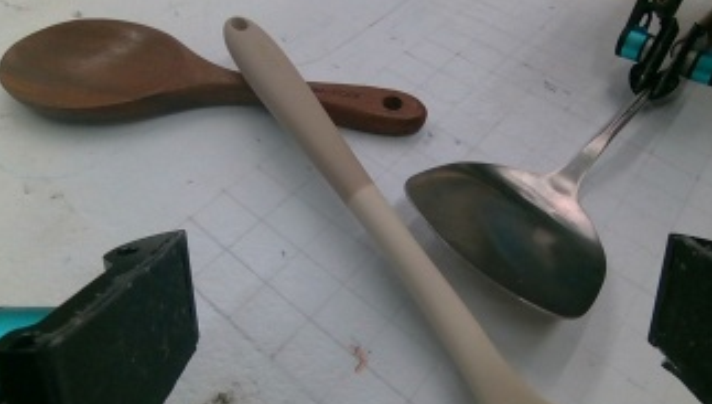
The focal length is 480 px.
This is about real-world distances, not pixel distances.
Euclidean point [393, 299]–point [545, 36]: 20.8 centimetres
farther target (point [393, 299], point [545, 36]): point [545, 36]
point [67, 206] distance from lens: 21.3 centimetres
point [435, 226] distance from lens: 18.7 centimetres
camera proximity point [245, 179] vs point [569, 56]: point [245, 179]
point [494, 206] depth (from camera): 18.7 centimetres
